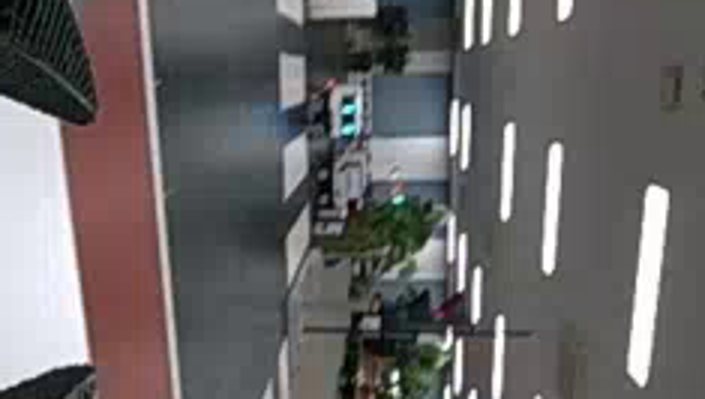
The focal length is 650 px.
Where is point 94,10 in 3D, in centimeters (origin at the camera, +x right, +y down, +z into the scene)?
(-95.6, -69.6, 242.2)

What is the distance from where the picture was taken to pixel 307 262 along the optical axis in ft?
26.096

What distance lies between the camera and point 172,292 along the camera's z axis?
326.3 centimetres

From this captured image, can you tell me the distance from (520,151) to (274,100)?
3.281 meters

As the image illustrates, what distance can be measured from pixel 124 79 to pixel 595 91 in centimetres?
382.2

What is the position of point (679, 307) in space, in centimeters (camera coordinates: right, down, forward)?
(183.1, 61.0, 363.9)

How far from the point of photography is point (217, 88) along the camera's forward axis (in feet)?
13.699

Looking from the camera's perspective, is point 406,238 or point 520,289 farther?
point 406,238

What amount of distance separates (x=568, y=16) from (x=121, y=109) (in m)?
4.604

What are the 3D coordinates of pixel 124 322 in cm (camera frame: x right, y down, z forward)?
(-95.8, 51.9, 267.5)

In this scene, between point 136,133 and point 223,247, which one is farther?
point 223,247

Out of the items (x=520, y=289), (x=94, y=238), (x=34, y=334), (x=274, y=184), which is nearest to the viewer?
(x=34, y=334)

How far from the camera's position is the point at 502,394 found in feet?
26.739

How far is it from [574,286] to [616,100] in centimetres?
168.8

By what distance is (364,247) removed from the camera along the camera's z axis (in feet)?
29.138

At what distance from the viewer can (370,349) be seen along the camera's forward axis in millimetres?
11326

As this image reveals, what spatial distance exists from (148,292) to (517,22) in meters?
6.477

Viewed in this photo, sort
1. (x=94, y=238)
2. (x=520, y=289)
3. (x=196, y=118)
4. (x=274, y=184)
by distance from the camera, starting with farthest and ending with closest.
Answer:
(x=520, y=289) > (x=274, y=184) > (x=196, y=118) > (x=94, y=238)

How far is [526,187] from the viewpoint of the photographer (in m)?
7.460

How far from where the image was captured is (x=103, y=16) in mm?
2495

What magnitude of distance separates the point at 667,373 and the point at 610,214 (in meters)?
1.367

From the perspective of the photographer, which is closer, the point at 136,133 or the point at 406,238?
the point at 136,133

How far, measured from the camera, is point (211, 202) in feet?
13.064
